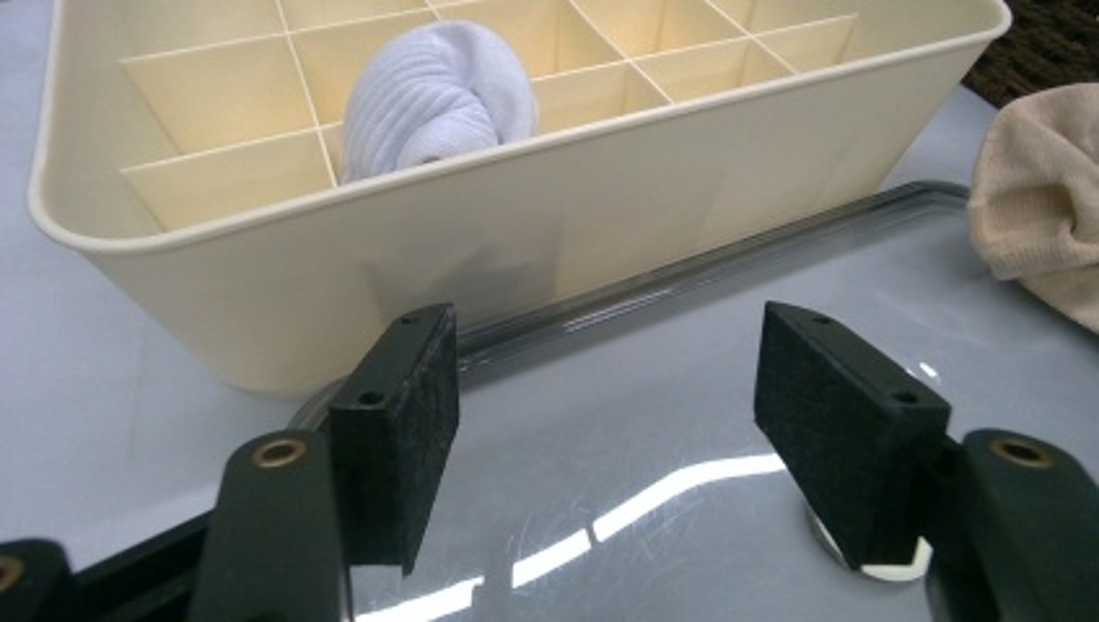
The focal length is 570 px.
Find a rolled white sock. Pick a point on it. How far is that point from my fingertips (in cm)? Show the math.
Where the fingertips would meet: at (598, 348), depth ≈ 11.4 cm
Rolled white sock: at (434, 99), depth ≈ 16.5 cm
Forward = object depth - fingertip depth = 16.5 - 11.4 = 5.1 cm
Right of the fingertips ≈ -4.4 cm
Down from the fingertips ≈ -7.0 cm
Straight-line distance = sqrt(forward^2 + right^2 + down^2) = sqrt(5.1^2 + (-4.4)^2 + (-7.0)^2) = 9.7 cm
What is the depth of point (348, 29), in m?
0.218
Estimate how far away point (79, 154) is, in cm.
13.9
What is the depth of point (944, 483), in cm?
6.2
